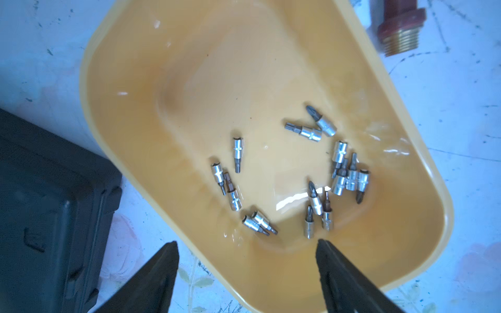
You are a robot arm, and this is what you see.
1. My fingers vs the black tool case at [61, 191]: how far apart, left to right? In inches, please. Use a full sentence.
The lateral offset of the black tool case at [61, 191] from the gripper fingertips is 5.8in left.
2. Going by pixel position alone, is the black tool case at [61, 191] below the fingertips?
No.
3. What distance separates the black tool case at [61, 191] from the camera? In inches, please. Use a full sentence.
The z-distance from the camera to the black tool case at [61, 191] is 5.5in.
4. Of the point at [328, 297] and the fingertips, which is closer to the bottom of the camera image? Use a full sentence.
The point at [328, 297] is nearer the bottom of the camera image than the fingertips.
